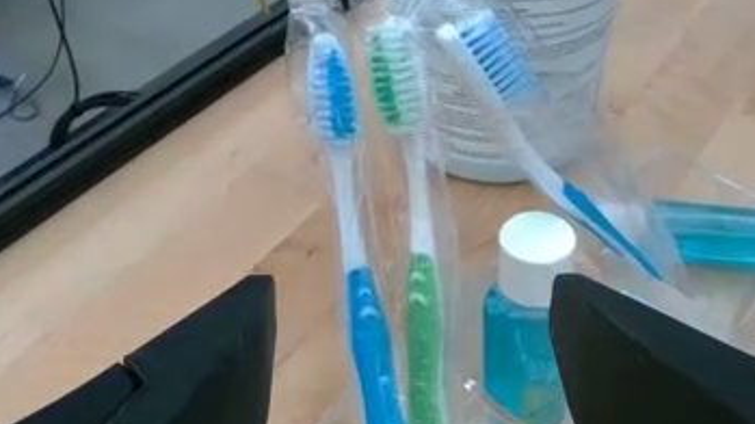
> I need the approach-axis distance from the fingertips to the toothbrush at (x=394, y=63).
76 mm
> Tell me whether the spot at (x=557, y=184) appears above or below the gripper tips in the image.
above
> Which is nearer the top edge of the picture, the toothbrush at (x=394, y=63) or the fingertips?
the toothbrush at (x=394, y=63)
